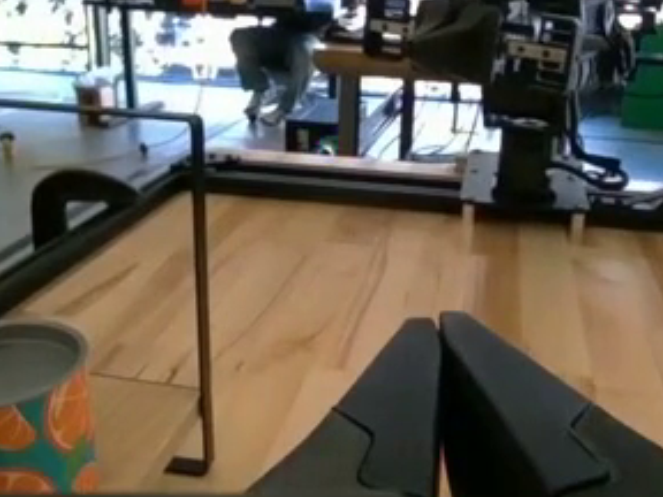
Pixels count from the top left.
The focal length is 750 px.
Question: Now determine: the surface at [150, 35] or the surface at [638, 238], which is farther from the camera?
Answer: surface at [150, 35]

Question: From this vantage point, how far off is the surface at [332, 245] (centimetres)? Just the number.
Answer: 67

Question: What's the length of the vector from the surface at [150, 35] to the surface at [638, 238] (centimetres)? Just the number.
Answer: 393

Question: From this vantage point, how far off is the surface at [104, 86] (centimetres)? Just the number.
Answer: 420

